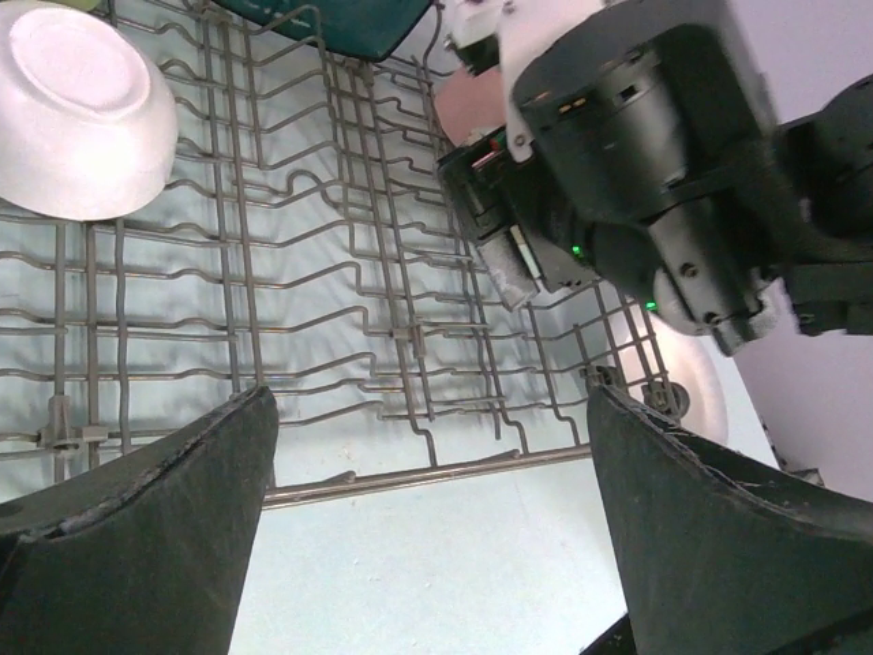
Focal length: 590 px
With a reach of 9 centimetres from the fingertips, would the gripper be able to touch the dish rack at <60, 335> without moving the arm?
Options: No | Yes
No
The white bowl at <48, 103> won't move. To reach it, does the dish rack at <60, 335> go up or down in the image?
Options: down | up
up
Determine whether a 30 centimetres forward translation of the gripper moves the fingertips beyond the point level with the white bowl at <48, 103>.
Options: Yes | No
Yes
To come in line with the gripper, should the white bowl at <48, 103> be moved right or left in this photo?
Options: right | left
right
